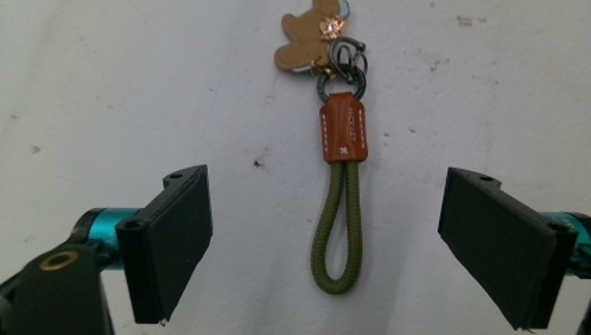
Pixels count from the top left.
Depth comparison between the keychain at (340, 203) and point (177, 18): which is farther?
Of the keychain at (340, 203) and point (177, 18), the more remote from the camera is point (177, 18).

Depth comparison between point (135, 191) and point (335, 191): which is farther?
Of point (135, 191) and point (335, 191), the more remote from the camera is point (135, 191).

Depth comparison between point (424, 274) and point (155, 98): which is farther?
Of point (424, 274) and point (155, 98), the more remote from the camera is point (155, 98).

Depth comparison between point (421, 71) and point (102, 74): which is farther?
Of point (421, 71) and point (102, 74), the more remote from the camera is point (102, 74).

